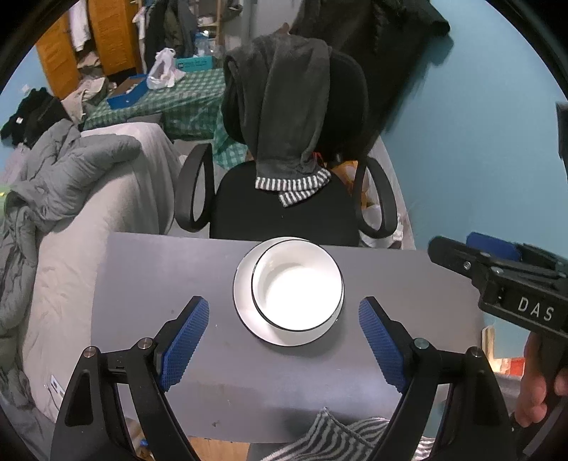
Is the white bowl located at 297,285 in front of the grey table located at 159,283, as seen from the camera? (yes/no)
yes
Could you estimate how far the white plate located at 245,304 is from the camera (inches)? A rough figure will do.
12in from the camera.
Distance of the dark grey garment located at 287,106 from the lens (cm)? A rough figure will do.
Around 55cm.
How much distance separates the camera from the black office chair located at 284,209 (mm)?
Estimated at 680mm.
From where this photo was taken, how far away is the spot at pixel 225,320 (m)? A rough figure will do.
It's roughly 0.33m from the lens.
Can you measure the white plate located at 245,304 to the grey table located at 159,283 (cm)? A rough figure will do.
It's about 17cm.
